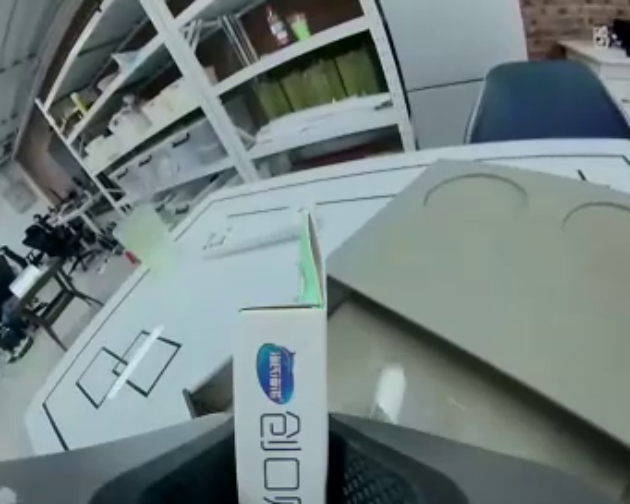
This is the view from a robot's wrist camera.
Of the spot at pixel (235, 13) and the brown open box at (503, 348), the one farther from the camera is the spot at pixel (235, 13).
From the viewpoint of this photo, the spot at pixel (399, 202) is 9.7 in away.
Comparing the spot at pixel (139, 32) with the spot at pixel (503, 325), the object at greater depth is the spot at pixel (139, 32).
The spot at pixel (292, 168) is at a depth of 88.1 in.
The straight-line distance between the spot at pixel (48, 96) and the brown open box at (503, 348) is 135.0 in.
